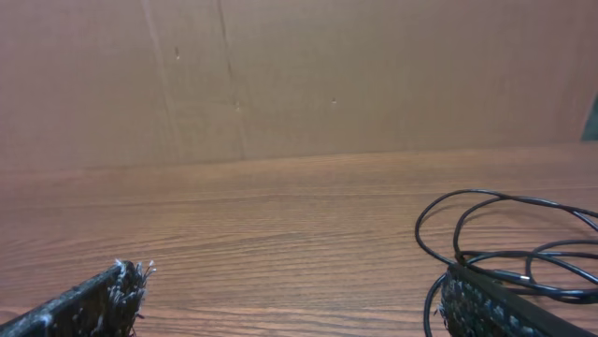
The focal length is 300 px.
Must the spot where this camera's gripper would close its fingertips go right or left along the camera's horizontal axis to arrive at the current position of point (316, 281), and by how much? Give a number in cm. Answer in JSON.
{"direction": "right", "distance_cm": 2.2}

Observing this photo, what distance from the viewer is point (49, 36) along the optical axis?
0.581m

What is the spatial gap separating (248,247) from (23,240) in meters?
0.357

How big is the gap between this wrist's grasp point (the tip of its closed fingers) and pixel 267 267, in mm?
278

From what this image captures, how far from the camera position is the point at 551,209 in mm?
402

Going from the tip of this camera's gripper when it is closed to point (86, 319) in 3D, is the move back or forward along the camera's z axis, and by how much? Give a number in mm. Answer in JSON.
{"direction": "back", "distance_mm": 23}

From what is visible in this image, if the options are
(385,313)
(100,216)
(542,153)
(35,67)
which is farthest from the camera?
(35,67)

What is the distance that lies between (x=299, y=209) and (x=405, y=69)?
0.325 m

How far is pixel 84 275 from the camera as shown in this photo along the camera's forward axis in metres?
0.373

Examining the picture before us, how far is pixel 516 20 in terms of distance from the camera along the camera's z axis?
19.92 inches

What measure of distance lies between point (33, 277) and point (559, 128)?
889mm

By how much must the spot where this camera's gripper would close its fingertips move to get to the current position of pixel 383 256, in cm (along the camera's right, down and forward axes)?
(10.2, 7.0, 25.9)

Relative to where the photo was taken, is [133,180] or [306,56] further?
[133,180]

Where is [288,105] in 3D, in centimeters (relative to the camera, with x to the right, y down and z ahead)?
(-1.6, -12.2, 60.2)

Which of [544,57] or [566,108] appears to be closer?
[544,57]

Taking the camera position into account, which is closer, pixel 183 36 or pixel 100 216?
pixel 100 216

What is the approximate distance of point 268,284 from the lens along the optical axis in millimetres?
333

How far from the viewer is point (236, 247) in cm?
39.5

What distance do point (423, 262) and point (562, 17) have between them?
0.490 meters

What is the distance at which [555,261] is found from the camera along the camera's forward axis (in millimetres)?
319

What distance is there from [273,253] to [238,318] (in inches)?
3.77

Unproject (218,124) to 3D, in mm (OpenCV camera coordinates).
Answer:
(-162, -89, 630)

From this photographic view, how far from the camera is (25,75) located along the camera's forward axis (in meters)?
0.618

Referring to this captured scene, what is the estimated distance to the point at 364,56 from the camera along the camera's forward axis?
1.811 ft

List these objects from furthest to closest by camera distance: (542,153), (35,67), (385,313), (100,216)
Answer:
1. (35,67)
2. (542,153)
3. (100,216)
4. (385,313)

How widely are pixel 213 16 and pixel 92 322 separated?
1.872 ft

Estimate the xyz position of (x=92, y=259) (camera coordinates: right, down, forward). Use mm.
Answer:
(-272, 123, 399)
